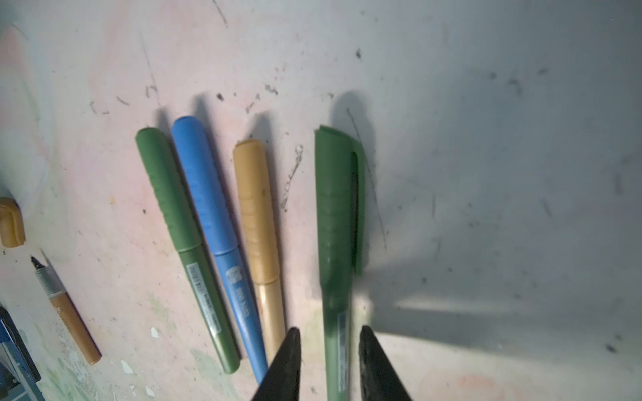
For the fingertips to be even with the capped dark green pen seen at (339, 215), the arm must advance 0.7 centimetres.
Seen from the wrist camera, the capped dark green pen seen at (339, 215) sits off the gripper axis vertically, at 5.0 centimetres up.
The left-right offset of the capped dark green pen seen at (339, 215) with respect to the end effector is 0.5 centimetres right.
